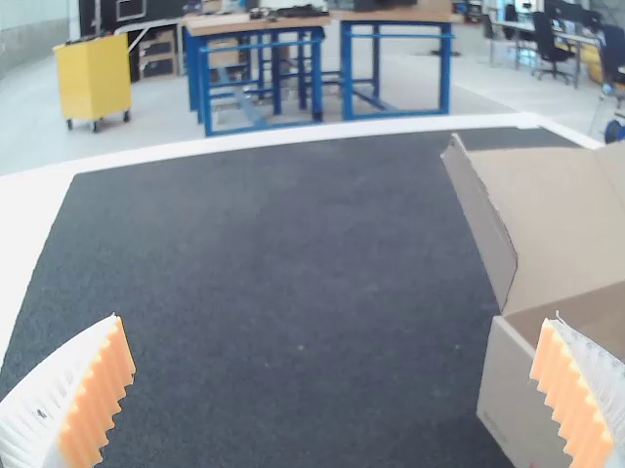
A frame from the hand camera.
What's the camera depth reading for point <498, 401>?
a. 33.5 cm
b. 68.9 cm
a
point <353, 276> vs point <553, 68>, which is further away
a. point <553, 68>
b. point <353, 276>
a
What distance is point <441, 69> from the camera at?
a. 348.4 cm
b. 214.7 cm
a
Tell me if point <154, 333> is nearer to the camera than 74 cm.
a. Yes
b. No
a
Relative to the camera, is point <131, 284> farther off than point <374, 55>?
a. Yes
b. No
b
